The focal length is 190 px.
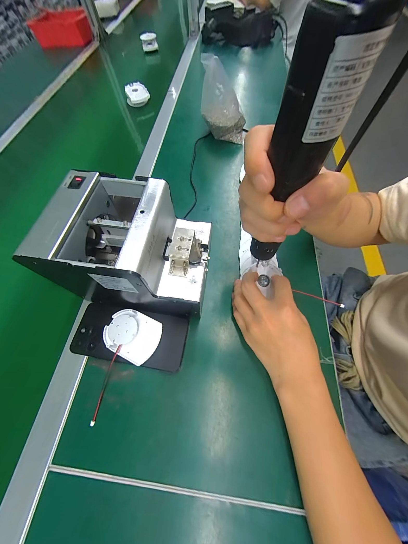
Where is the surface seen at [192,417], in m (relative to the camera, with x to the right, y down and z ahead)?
(-0.015, 0.183, 0.240)

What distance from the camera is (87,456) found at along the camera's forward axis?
0.225 m

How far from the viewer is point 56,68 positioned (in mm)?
922

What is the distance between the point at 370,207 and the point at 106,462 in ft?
1.585

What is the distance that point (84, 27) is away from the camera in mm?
807

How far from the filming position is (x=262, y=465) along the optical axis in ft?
0.717

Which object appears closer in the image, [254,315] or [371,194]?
[254,315]

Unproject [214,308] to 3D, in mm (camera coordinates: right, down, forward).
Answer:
(17, 57, 298)

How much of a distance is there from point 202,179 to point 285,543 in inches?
20.99

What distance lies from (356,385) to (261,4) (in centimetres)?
162.8

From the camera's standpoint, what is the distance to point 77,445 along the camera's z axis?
0.750ft

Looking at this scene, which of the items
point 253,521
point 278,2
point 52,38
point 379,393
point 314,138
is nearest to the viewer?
point 314,138

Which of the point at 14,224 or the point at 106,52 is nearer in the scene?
the point at 106,52

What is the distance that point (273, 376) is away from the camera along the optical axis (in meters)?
0.226

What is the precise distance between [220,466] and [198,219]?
14.20 inches

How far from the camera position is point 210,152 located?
1.555 ft

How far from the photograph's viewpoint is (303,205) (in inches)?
5.50

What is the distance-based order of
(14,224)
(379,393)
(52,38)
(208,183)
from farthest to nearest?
1. (14,224)
2. (52,38)
3. (208,183)
4. (379,393)

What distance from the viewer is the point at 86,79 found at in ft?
4.379

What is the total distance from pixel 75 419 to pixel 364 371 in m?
0.438

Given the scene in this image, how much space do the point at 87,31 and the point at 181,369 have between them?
137.8 centimetres

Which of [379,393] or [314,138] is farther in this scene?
[379,393]

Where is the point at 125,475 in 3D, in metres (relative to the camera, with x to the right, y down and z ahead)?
(-0.089, 0.231, 0.216)
